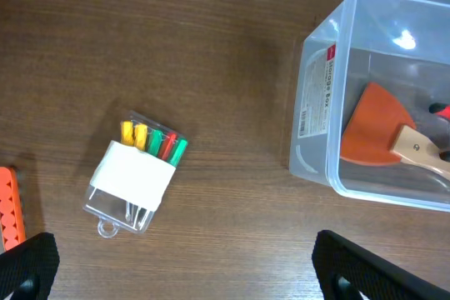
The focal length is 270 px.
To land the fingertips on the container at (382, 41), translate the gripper 8.6 inches to the right, 2.0 inches up and 10.0 inches forward.
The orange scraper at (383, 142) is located 12.5 inches from the end effector's fingertips.
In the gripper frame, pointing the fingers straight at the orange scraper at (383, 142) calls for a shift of 8.9 inches to the right and 2.2 inches down.
